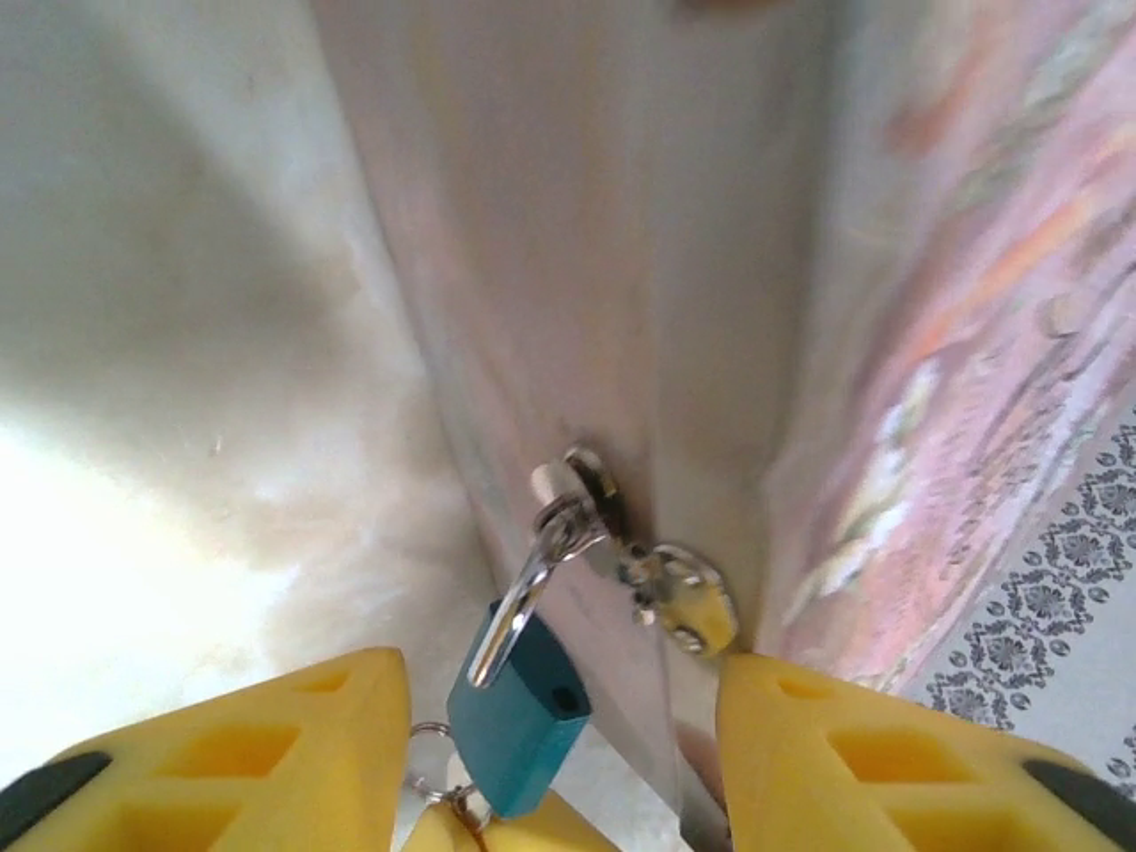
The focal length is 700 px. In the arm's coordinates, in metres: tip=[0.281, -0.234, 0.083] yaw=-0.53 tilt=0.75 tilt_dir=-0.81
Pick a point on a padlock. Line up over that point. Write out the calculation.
Padlock: pixel (519, 725)
Going straight down, the gripper lands at: (329, 450)
Error right in the picture ≈ -0.002 m
Error up in the picture ≈ -0.016 m
Picture right, in the arm's axes = (cos(yaw), sin(yaw)) = (cos(-0.53), sin(-0.53)) = (0.863, -0.506)
Picture up, in the arm's axes = (-sin(yaw), cos(yaw)) = (0.506, 0.863)
Move = error right × picture right + error up × picture up = -0.002 × (0.863, -0.506) + (-0.016) × (0.506, 0.863) = (-0.010, -0.013) m
Target = tip + move = (0.281, -0.234) + (-0.010, -0.013) = (0.271, -0.247) m
Distance to move = √((-0.010)² + (-0.013)²) = 0.016 m
Already lined up (within 0.02 m)? 0.016 < 0.02, so yes
